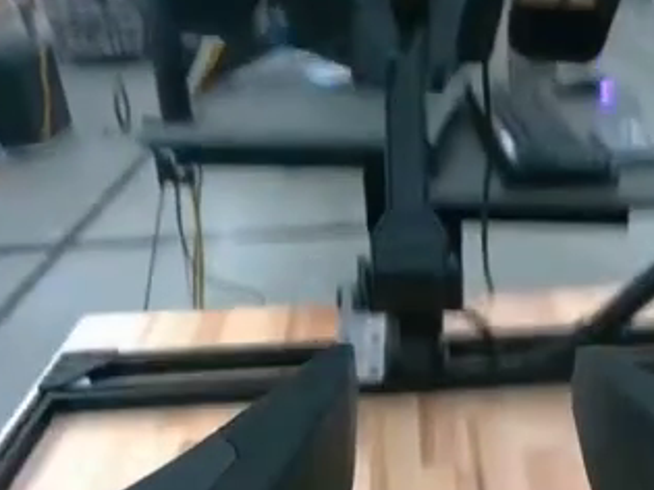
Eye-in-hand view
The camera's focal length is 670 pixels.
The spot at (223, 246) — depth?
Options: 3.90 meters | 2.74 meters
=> 2.74 meters
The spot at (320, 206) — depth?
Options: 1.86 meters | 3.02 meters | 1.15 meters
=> 3.02 meters
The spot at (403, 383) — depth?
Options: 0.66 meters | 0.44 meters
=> 0.66 meters
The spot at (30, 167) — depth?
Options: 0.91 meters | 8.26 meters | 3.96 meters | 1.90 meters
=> 3.96 meters
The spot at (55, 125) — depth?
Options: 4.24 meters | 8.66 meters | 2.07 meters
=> 4.24 meters
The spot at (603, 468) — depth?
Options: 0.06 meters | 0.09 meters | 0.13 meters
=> 0.09 meters
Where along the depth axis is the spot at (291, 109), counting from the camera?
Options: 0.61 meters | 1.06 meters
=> 1.06 meters
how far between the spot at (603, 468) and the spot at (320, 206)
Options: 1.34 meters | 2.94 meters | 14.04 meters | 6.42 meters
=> 2.94 meters
